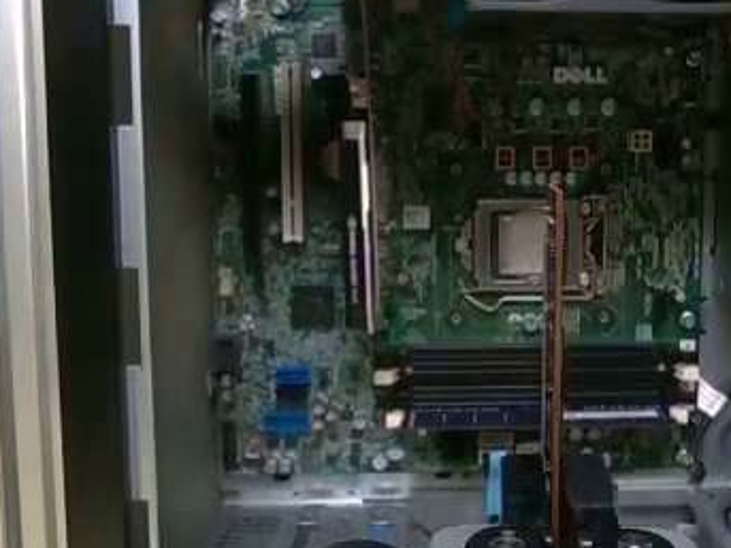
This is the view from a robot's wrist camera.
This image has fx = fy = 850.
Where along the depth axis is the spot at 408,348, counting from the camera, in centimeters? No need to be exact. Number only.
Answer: 43
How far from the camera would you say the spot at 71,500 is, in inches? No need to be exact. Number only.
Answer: 11
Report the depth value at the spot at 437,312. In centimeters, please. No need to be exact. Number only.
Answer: 43
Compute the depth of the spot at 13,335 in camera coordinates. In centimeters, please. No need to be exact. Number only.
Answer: 46
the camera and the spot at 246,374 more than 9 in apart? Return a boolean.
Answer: true
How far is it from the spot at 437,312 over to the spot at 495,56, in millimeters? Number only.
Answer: 130
